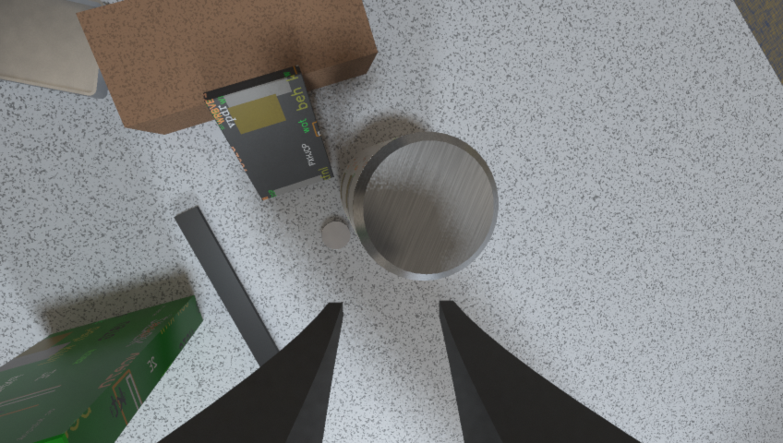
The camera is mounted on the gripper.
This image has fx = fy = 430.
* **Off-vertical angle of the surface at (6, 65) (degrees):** 90
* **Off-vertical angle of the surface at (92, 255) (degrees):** 90
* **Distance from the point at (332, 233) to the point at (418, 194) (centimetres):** 13
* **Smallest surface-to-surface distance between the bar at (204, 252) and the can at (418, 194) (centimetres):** 9
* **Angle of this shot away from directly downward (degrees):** 12
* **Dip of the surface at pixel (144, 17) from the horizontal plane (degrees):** 0
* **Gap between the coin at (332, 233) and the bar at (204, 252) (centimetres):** 6
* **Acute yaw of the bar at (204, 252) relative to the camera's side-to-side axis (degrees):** 65
